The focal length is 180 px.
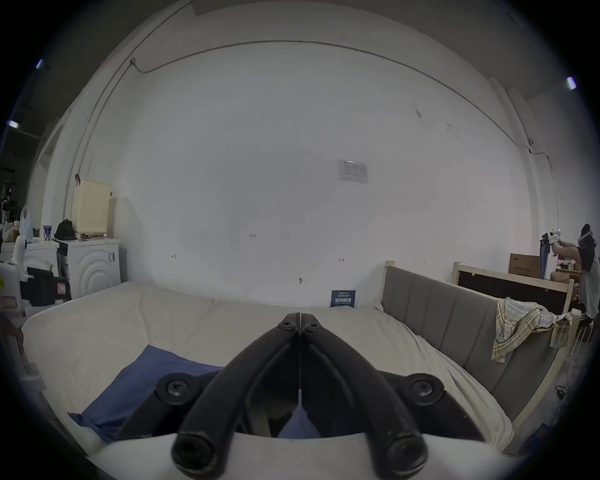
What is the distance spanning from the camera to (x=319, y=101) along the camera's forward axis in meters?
1.160

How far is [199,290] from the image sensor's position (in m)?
1.154

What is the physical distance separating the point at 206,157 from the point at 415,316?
168.5 centimetres

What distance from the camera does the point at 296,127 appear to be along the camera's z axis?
1.161 metres

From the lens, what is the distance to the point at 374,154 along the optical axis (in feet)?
3.914

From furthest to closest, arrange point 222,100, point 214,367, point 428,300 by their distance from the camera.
1. point 222,100
2. point 428,300
3. point 214,367

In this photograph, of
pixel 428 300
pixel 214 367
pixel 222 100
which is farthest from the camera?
pixel 222 100

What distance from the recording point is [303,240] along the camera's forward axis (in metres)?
1.182

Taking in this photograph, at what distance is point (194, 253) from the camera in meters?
1.152

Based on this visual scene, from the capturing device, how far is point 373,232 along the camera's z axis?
3.946 ft

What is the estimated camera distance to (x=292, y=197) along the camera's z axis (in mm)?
1175

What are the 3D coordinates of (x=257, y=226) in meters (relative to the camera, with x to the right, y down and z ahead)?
(-0.282, -0.096, 1.168)

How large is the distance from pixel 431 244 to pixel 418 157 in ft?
2.512

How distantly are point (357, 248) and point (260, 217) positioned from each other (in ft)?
2.287

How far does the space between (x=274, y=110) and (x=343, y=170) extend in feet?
2.411

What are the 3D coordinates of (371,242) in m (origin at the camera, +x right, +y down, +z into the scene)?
(0.513, 0.016, 1.203)

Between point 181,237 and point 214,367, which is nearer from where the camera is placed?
point 214,367

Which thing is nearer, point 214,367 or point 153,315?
point 214,367

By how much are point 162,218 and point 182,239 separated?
0.264 meters

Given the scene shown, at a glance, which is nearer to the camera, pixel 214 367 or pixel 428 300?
pixel 214 367

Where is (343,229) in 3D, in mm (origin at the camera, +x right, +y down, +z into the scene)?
(299, -74, 1193)

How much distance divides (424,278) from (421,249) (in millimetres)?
640

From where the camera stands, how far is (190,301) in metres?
0.963
